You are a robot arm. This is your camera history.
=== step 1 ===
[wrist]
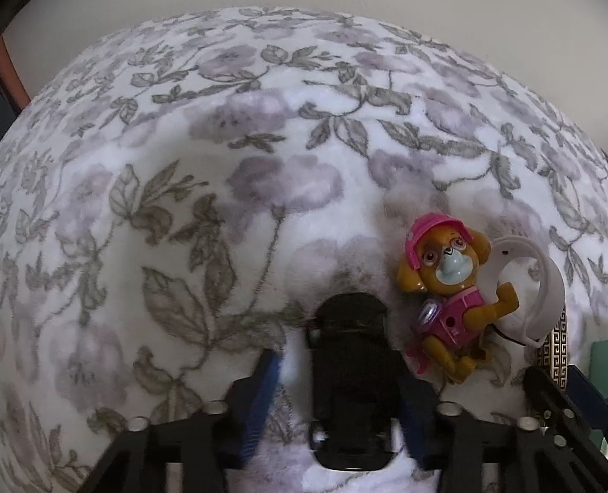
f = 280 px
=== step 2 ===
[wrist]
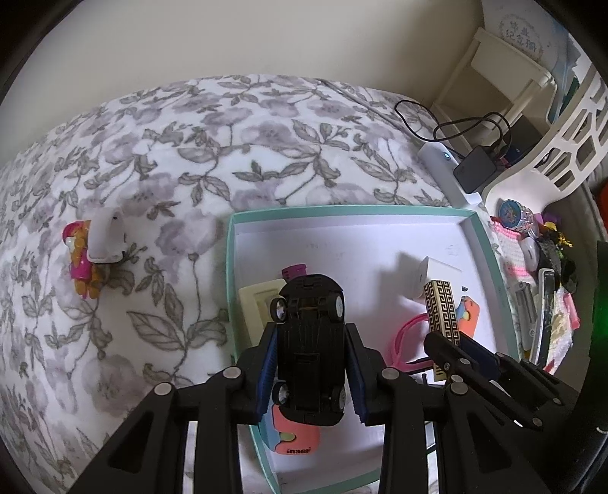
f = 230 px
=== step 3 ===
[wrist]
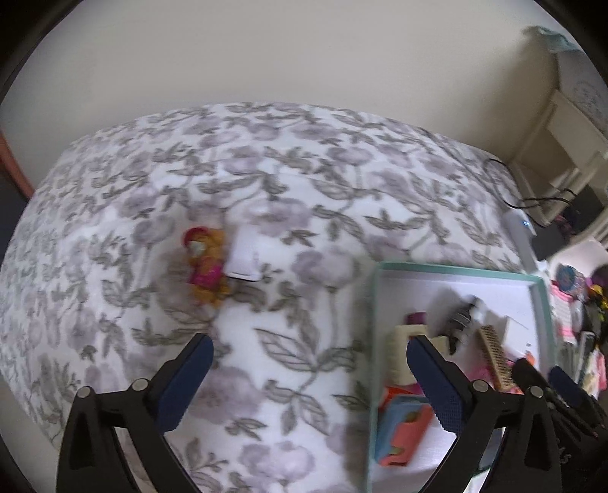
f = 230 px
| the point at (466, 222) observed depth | 10.8 in |
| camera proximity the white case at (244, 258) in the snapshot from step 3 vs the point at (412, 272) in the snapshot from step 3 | The white case at (244, 258) in the snapshot from step 3 |
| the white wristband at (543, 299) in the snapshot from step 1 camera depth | 3.2 in |
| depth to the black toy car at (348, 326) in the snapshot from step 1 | 4.3 in |
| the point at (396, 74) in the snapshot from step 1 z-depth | 8.3 in |
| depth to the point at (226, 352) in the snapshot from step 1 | 4.7 in |
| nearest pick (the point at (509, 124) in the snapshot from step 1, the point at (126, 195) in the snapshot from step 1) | The point at (126, 195) in the snapshot from step 1 |
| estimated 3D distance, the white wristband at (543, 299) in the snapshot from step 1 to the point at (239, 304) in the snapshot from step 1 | 5.6 in |
